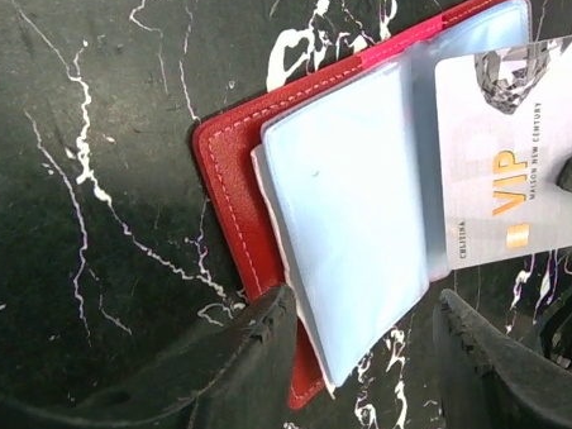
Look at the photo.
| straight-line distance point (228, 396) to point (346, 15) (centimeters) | 11.8 |
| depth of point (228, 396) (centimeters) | 7.9 |
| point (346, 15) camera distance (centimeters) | 15.8 |
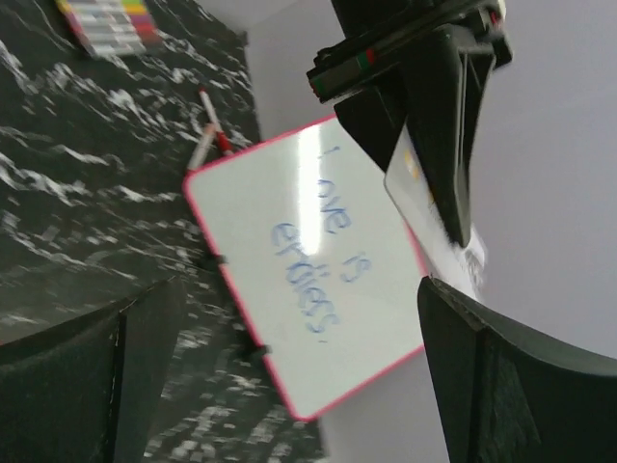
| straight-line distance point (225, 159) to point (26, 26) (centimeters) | 25.1 |
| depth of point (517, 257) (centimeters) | 66.4 |
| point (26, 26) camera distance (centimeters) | 43.5 |
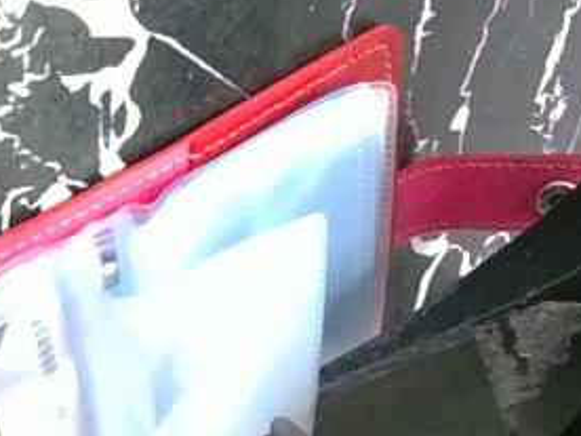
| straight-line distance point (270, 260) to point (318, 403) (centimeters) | 3.6 |
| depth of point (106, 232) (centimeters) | 15.1 |
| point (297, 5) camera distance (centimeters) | 17.0 |
